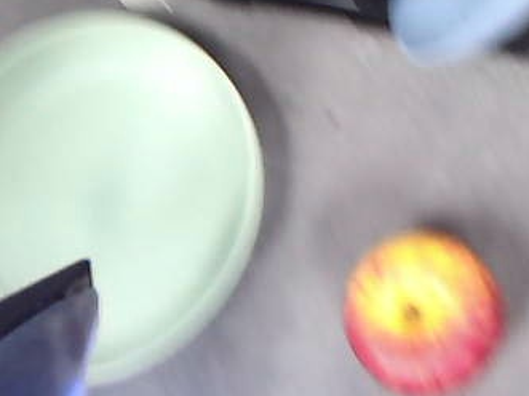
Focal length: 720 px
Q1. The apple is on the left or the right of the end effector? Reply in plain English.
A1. From the hand's current position, the apple is to the right.

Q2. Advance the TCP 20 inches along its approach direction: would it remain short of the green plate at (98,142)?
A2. nope

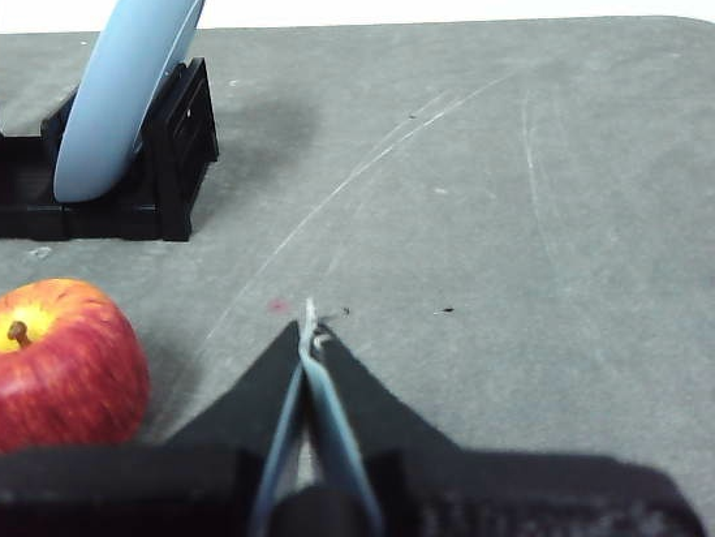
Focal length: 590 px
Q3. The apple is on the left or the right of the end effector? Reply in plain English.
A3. From the hand's current position, the apple is to the left.

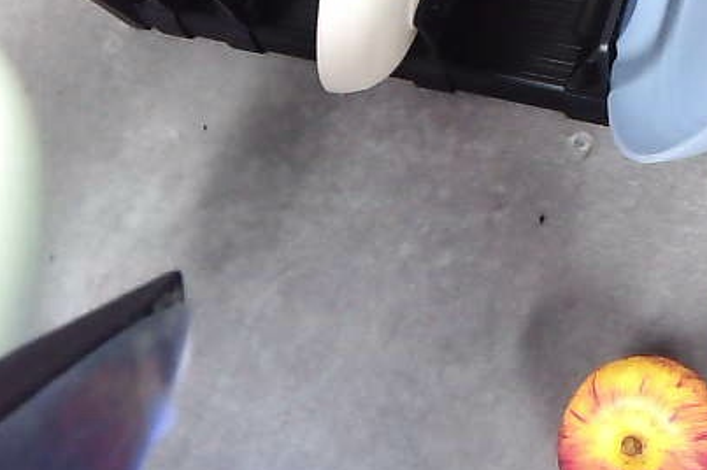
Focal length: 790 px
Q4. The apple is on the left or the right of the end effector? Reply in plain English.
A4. From the hand's current position, the apple is to the right.

